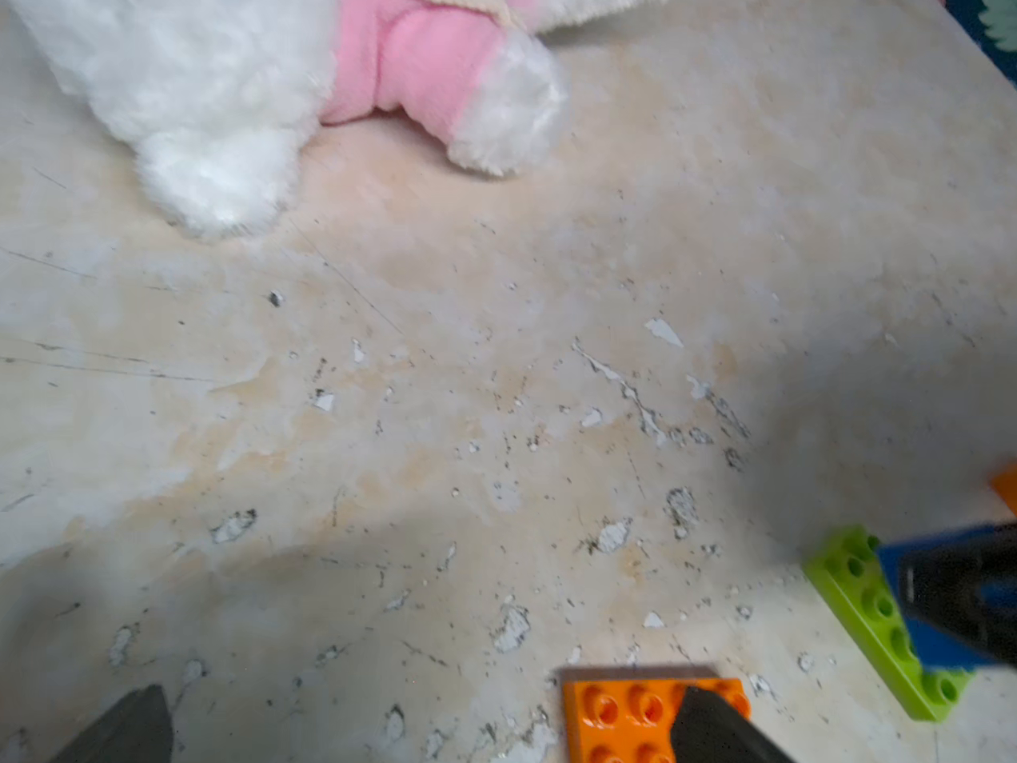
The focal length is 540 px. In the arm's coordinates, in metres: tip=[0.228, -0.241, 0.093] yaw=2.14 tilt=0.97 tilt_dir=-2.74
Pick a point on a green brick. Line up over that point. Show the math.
Green brick: at (843, 571)
Spot straight below the gripper: (371, 715)
Gap right in the picture ≈ 0.181 m
Gap up in the picture ≈ 0.046 m
Picture right, in the arm's axes = (cos(yaw), sin(yaw)) = (cos(2.14), sin(2.14)) = (-0.539, 0.842)
Picture up, in the arm's axes = (-sin(yaw), cos(yaw)) = (-0.842, -0.539)
Move = gap right * picture right + gap up * picture up = 0.181 * (-0.539, 0.842) + 0.046 * (-0.842, -0.539) = (-0.136, 0.128) m
Goal = tip + move = (0.228, -0.241) + (-0.136, 0.128) = (0.092, -0.113) m
Distance to move = sqrt((-0.136)^2 + 0.128^2) = 0.187 m
Already lined up (within 0.02 m)? 0.187 >= 0.02, so no
